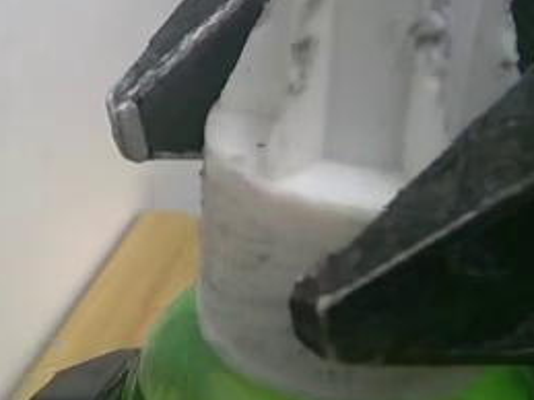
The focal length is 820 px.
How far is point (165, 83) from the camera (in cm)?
7.0
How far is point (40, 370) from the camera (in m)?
0.436
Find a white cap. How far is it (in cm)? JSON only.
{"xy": [380, 50], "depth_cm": 5.3}
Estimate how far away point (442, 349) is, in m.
0.056
